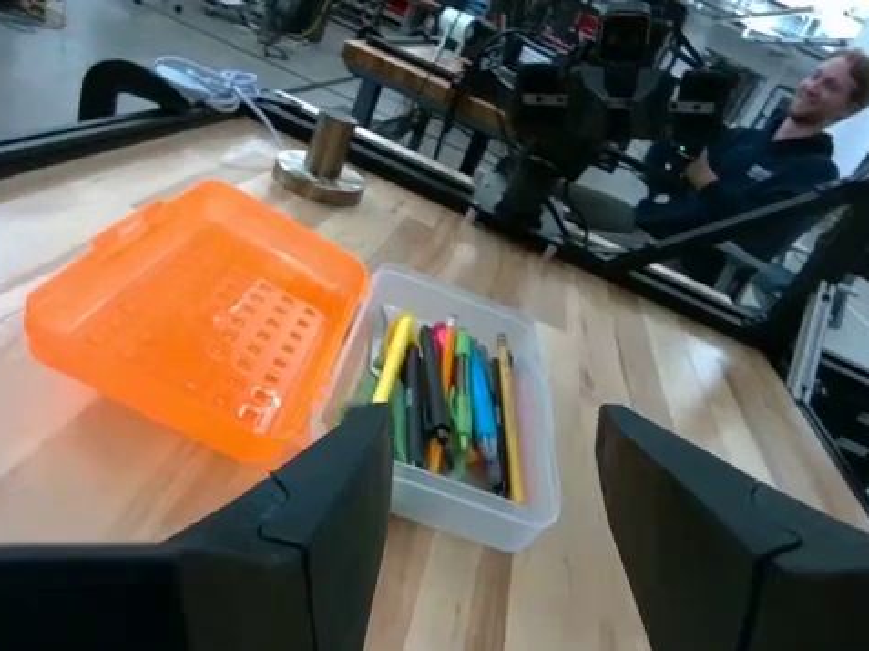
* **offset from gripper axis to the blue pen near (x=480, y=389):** 1 centimeter right, then 11 centimeters down.
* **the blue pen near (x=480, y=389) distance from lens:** 38 centimeters.
